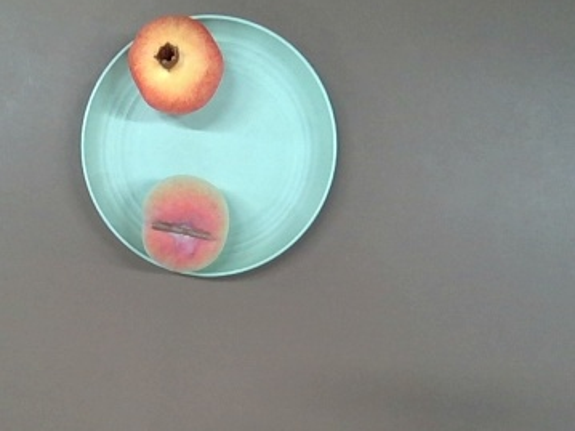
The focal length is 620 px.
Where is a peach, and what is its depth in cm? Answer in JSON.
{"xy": [183, 209], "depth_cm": 51.5}
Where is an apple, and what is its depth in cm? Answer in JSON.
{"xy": [176, 61], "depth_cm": 47.6}
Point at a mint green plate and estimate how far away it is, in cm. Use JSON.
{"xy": [261, 141], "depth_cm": 56.3}
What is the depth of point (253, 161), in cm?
56.6
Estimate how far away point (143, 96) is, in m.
0.510
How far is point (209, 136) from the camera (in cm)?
56.4
